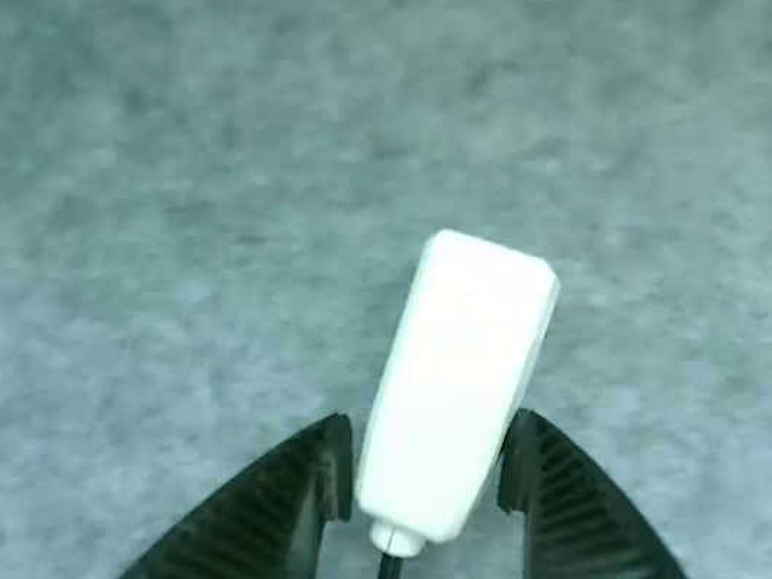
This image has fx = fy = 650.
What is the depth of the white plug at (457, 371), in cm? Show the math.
True span ≈ 6.8 cm
Opposite edges: (398, 555), (499, 245)
Span in pixels = √((499 - 398)² + (555 - 245)²) = 326 px
Distance = focal length · true span / span in pixels = 650 · 6.8 / 326 = 13.6 cm
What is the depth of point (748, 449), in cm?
17.9
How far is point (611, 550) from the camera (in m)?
0.094
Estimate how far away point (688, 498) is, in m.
0.180
